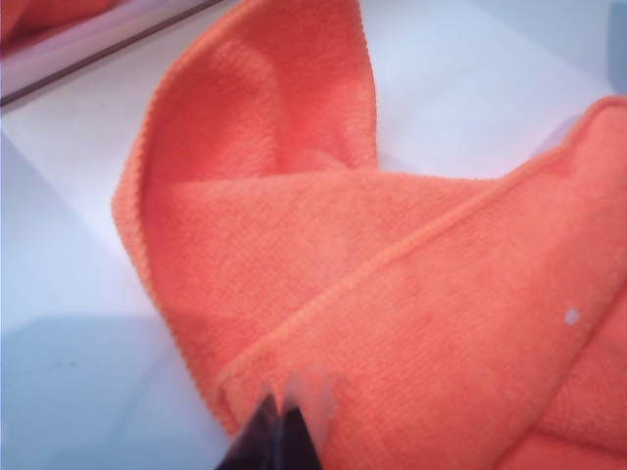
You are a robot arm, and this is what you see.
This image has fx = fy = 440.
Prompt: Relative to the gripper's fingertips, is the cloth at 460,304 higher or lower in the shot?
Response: higher

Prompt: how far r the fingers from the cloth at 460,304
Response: 2.5in

